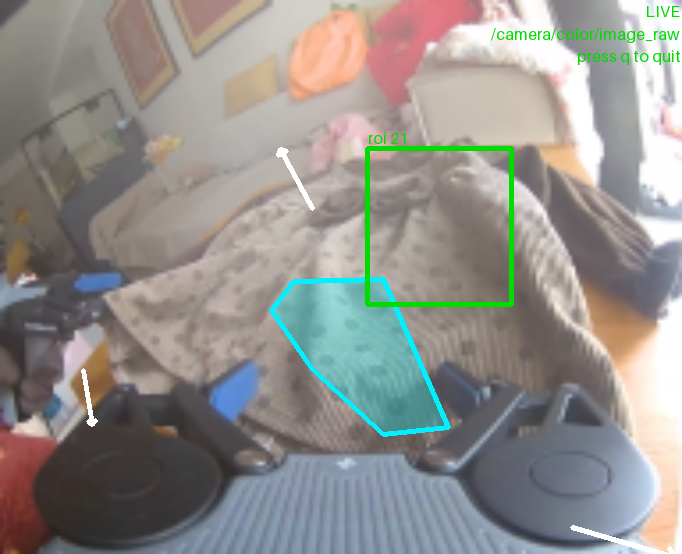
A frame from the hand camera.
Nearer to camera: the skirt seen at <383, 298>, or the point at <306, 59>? The skirt seen at <383, 298> is in front.
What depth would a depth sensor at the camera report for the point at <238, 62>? I'd estimate 54.0 in.
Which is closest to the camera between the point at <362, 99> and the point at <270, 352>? The point at <270, 352> is in front.
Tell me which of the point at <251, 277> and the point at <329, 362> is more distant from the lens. It's the point at <251, 277>.
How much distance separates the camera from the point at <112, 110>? 76.8 in.
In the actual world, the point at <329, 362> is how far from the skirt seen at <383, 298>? Looks like 2.4 in.
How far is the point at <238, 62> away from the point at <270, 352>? Close to 72.2 in.
